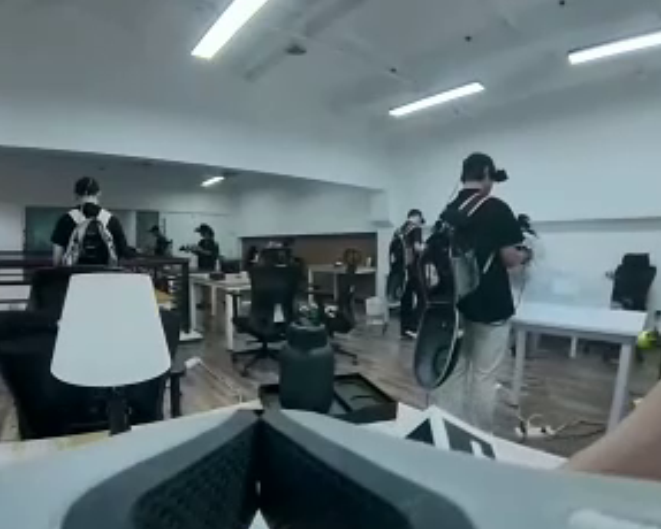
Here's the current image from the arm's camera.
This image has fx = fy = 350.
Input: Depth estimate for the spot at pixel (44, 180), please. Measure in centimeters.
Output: 416.6 centimeters.
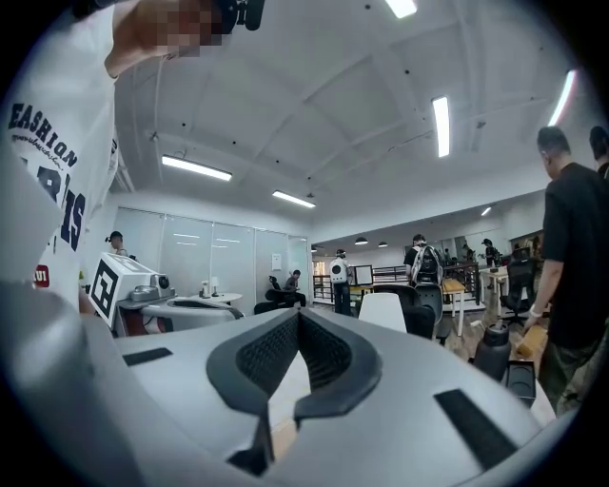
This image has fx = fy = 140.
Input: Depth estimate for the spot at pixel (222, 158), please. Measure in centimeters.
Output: 272.8 centimeters.
